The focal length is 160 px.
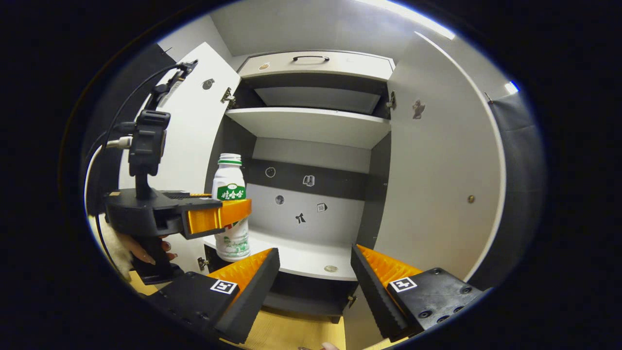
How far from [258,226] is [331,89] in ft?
2.126

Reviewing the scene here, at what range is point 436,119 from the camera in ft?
0.470

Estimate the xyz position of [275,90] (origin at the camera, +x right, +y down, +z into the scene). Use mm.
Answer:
(-138, -377, 483)

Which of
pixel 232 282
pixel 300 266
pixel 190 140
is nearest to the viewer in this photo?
pixel 232 282

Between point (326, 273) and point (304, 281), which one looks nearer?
point (326, 273)

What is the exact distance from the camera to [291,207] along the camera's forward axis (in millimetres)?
571

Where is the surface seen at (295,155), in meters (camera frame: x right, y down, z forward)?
(-0.066, -0.104, 0.587)

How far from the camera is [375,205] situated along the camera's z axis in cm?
41.0

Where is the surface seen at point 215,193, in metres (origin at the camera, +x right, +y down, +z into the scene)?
(-0.130, 0.022, 0.180)

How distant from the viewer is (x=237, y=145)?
1.615 feet

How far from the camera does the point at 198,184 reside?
328 millimetres

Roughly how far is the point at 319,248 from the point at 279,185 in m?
0.299

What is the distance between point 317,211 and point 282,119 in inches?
14.96

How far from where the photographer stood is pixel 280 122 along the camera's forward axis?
44.7cm

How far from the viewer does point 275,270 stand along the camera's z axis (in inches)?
4.92

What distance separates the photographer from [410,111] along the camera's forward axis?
21.7 cm

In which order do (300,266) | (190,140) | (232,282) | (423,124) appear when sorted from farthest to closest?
1. (300,266)
2. (190,140)
3. (423,124)
4. (232,282)

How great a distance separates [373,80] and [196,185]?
59.5cm

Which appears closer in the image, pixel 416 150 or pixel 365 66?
pixel 416 150

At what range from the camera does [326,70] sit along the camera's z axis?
1.124ft

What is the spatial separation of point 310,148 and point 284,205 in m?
0.270

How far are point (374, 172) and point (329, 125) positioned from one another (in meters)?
0.224

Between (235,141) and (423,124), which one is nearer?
(423,124)
